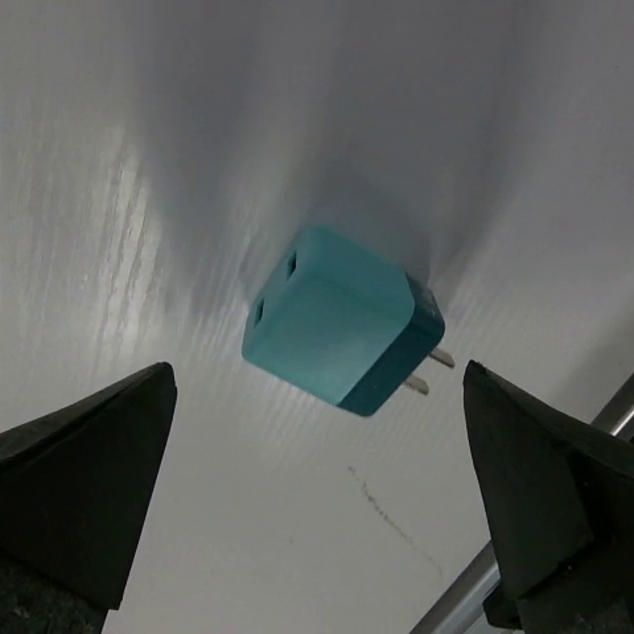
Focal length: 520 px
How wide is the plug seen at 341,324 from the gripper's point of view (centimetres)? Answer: 4.9
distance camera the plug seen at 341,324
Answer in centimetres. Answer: 13.4
